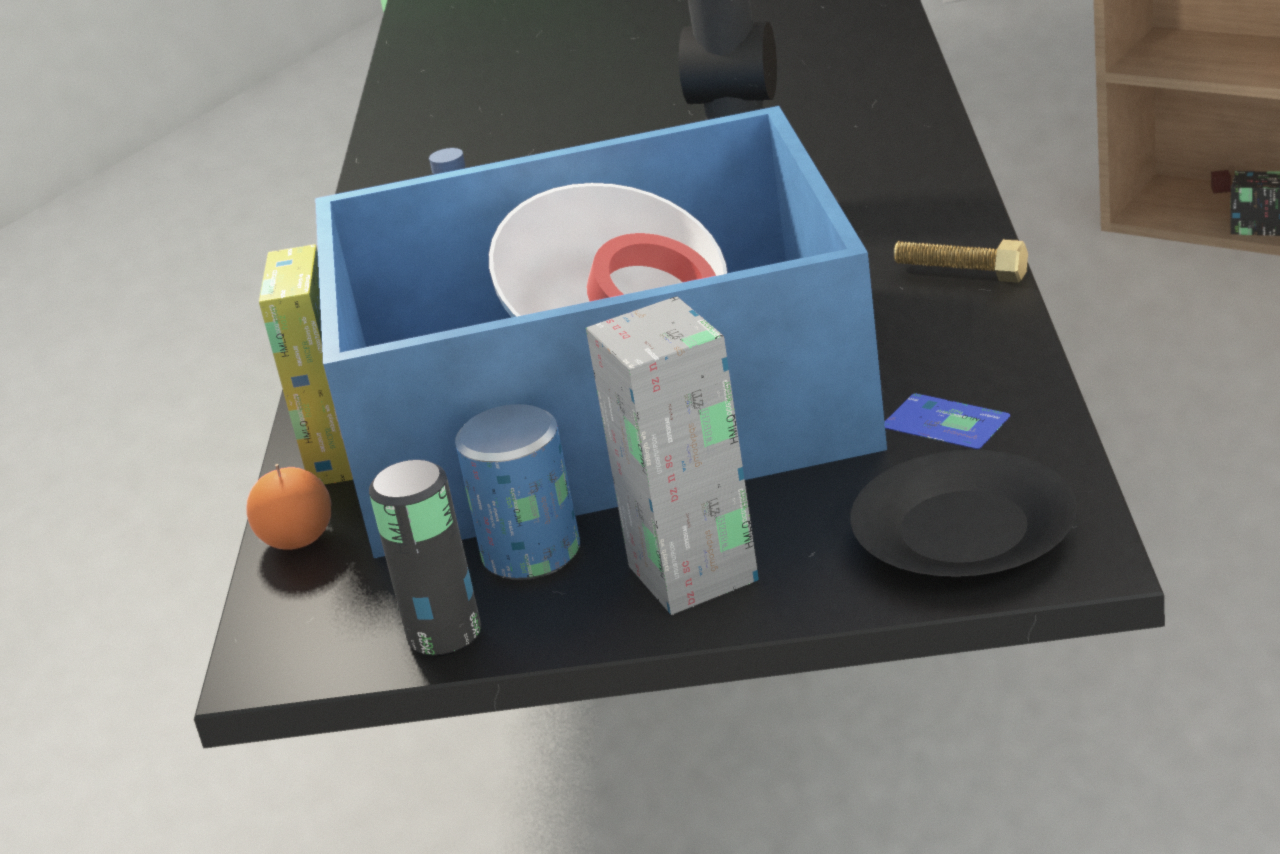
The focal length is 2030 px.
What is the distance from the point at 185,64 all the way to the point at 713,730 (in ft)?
8.086

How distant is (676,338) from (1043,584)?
0.998 ft

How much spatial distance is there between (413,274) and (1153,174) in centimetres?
198.8

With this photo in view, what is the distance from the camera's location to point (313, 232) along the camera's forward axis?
12.286ft

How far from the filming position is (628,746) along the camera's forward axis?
2.361m

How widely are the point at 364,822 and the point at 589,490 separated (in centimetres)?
92.4

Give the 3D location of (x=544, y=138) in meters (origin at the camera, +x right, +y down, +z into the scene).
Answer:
(-0.103, -0.311, 2.184)

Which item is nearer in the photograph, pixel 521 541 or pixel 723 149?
pixel 521 541

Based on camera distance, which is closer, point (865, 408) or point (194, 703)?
point (865, 408)

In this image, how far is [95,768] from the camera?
2473 millimetres

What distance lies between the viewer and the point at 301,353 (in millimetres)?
1571

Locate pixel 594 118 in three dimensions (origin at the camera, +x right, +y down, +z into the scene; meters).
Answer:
(-0.050, -0.337, 2.211)

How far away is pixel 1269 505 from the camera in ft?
8.470

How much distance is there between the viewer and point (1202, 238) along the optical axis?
3.195 meters

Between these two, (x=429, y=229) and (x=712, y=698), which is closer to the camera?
(x=429, y=229)

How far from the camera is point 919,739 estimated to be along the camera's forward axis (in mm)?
2297

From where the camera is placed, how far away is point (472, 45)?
2468mm
